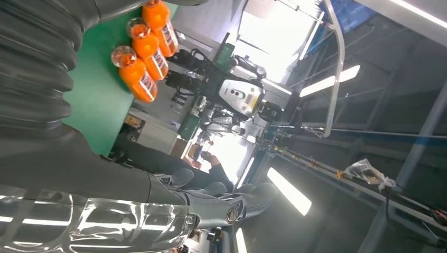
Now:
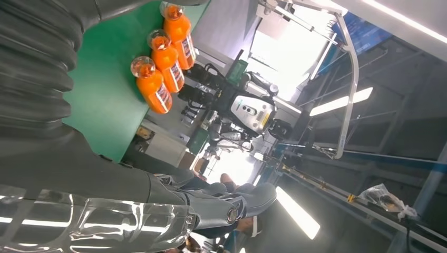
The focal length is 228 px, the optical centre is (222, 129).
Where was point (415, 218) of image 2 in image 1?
[395, 188]
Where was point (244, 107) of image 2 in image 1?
[233, 91]
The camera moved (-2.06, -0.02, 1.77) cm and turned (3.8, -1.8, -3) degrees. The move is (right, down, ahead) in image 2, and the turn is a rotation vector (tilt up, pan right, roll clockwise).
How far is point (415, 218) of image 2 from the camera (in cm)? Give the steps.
Match in image 1: (395, 188)
Lens distortion: small
Without the rotation = (395, 188) rotated by (-3.8, 1.8, 3) degrees = (407, 216)
Shift in x = 407 − 415 = -8 px, too small to triangulate
Estimated depth ≈ 82.7 cm
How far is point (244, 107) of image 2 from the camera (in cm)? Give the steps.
Match in image 1: (233, 91)
Lens distortion: small
Without the rotation = (233, 91) rotated by (-3.8, 1.8, 3) degrees = (242, 107)
Shift in x = 242 − 244 = -2 px, too small to triangulate
Estimated depth ≈ 170.1 cm
